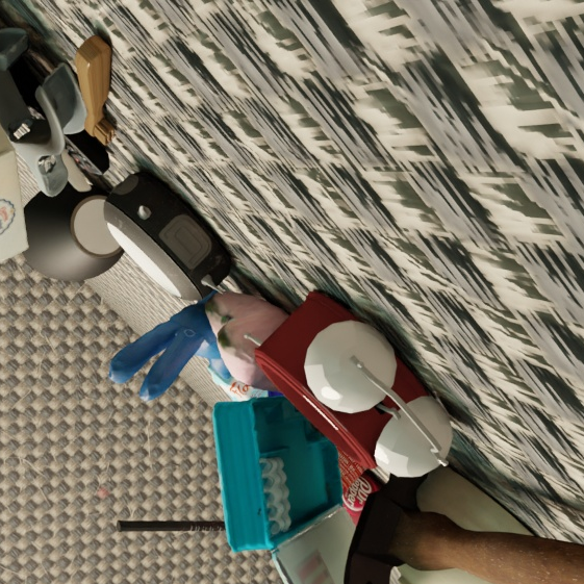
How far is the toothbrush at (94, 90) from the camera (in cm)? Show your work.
Edges: (96, 34), (99, 141)
Actual size across the view ≈ 5.7 cm
Size in the image = √((99 − 96)² + (141 − 34)²) = 107 px
Focal length ≈ 960 px
Distance from the camera = focal length × actual size / size in the image = 960 × 5.7 / 107 = 51.1 cm
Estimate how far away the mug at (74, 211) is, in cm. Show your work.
Edges: (70, 156), (70, 281)
Actual size across the view ≈ 10.6 cm
Size in the image = 281 − 156 = 125 px
Distance from the camera = focal length × actual size / size in the image = 960 × 10.6 / 125 = 81.4 cm
